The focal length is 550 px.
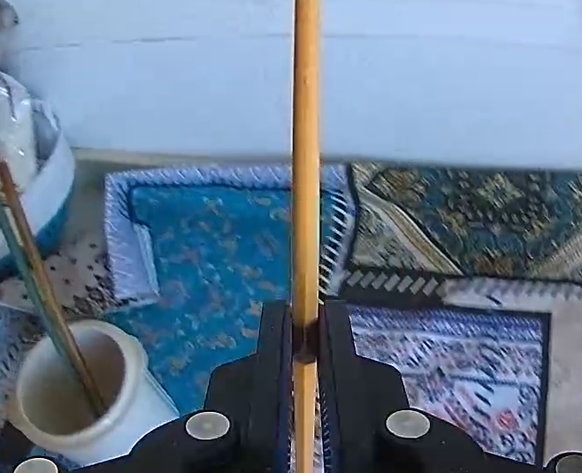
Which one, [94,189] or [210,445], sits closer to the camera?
[210,445]

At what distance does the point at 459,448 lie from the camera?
0.072 meters

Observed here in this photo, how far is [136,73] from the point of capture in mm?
447

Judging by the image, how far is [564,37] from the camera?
307 mm

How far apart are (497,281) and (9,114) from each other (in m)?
0.411

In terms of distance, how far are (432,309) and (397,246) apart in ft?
0.234

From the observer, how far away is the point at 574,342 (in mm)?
359

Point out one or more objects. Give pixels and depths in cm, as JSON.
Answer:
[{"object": "white cup", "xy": [76, 401], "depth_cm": 33.7}, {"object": "pale wooden chopstick", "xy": [308, 131], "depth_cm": 12.5}]

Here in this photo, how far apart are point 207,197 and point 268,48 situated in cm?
17.4

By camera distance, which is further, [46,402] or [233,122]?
[233,122]

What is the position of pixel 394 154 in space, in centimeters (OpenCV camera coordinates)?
(8.3, -6.6, 43.1)

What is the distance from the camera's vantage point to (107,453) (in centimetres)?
30.7

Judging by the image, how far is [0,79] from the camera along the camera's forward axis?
37.0 cm

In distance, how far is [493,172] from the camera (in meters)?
0.400

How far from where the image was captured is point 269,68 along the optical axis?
403mm

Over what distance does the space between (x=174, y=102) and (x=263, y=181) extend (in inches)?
4.11

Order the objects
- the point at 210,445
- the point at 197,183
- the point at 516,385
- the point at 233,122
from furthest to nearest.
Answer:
the point at 197,183 > the point at 233,122 > the point at 516,385 > the point at 210,445

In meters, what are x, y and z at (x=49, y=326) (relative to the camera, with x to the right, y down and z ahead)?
(-0.156, 0.061, 0.327)
